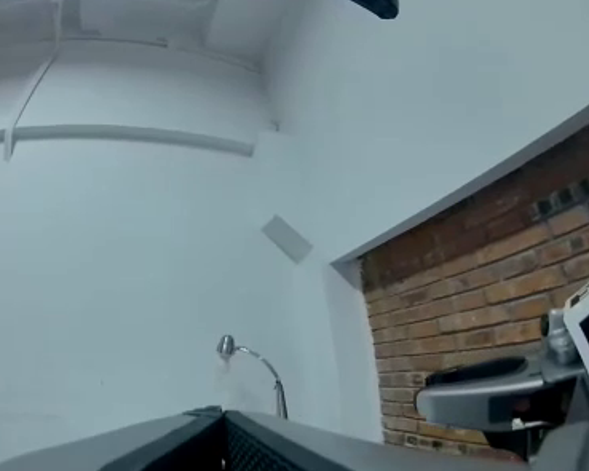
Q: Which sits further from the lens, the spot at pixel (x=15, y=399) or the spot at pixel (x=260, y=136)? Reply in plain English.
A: The spot at pixel (x=260, y=136) lies farther out.
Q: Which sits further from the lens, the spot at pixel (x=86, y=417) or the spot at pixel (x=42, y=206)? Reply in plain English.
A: The spot at pixel (x=42, y=206) lies farther out.
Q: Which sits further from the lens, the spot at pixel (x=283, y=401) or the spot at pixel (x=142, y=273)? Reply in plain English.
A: The spot at pixel (x=142, y=273) lies farther out.
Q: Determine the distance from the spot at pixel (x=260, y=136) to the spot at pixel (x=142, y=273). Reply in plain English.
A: The distance is about 0.925 meters.
